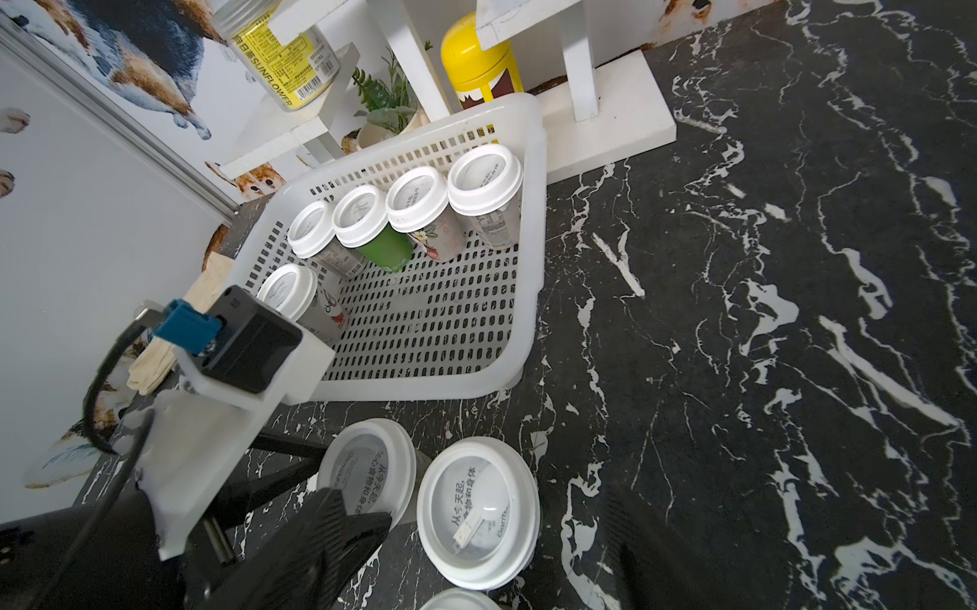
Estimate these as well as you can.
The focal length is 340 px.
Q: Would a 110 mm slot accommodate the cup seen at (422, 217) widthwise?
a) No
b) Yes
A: b
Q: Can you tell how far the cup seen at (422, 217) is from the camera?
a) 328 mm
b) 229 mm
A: a
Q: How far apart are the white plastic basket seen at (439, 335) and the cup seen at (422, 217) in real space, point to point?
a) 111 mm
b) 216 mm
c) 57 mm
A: a
